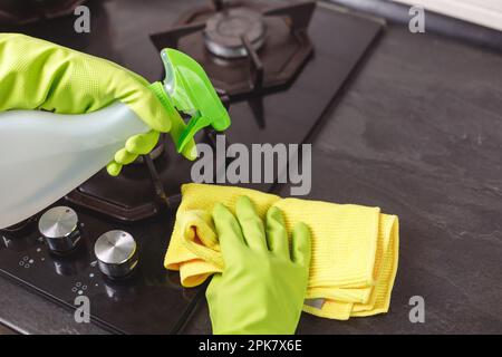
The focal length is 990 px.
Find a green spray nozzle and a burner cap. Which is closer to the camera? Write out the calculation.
Green spray nozzle: pixel (192, 95), depth ~ 109.9 cm
Burner cap: pixel (233, 31), depth ~ 134.0 cm
Compare the depths: 109.9 < 134.0
Closer: green spray nozzle
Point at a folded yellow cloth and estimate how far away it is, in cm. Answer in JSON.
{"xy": [334, 247], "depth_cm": 111.4}
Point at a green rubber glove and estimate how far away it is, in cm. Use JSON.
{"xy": [258, 272], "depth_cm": 106.0}
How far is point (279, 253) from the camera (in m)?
1.090
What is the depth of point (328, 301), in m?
1.096
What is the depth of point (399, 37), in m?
1.396
